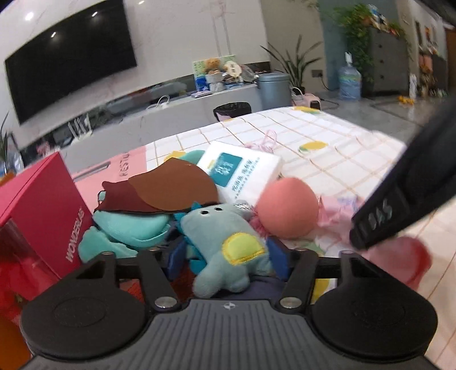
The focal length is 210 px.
Horizontal move in the image needed to bring the teal cloth near 138,231 to the teal plush animal near 233,251: right.
In the photo, the teal cloth near 138,231 appears, relative to the coral ball near 287,206, more to the left.
